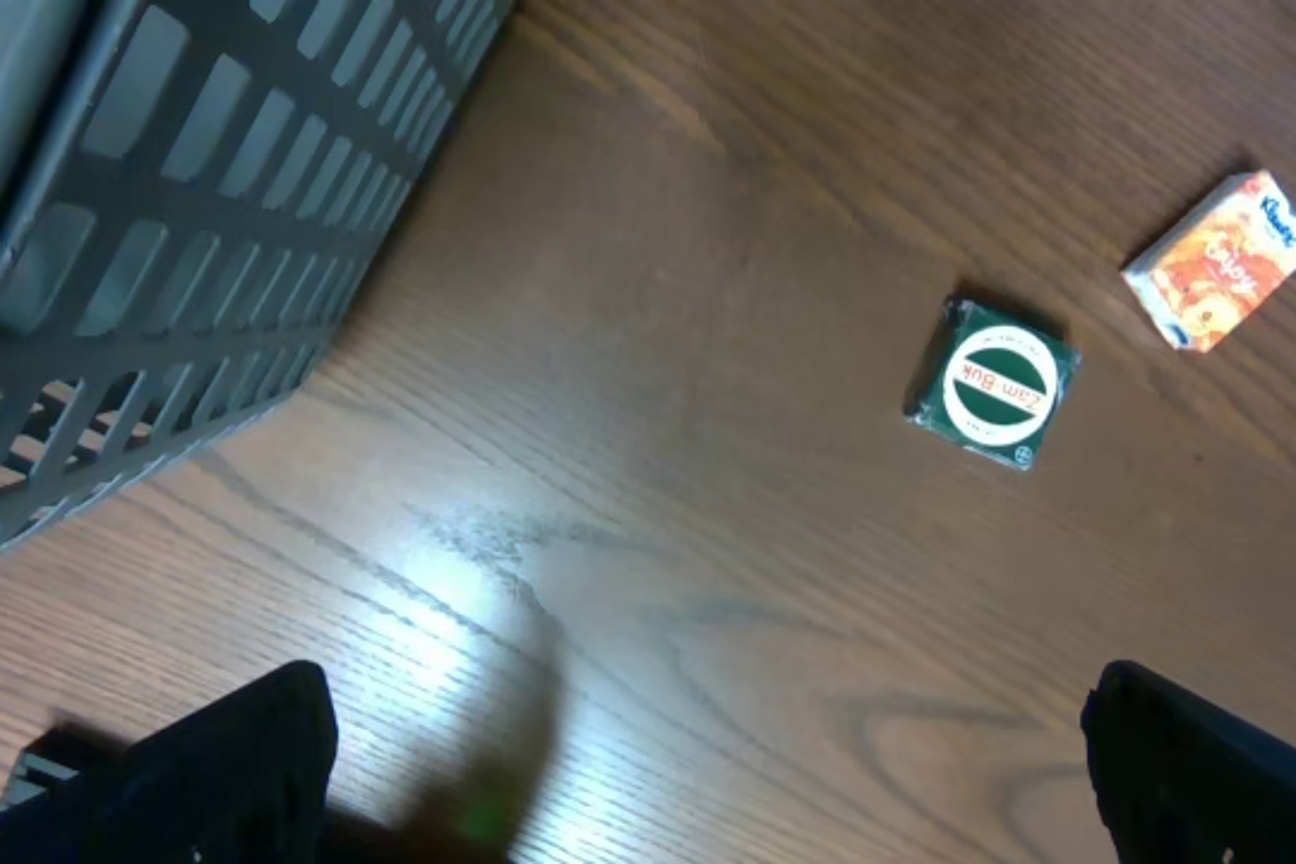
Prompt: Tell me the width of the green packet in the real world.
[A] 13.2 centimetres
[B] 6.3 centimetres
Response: [B]

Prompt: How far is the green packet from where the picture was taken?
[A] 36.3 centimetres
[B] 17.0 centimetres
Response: [A]

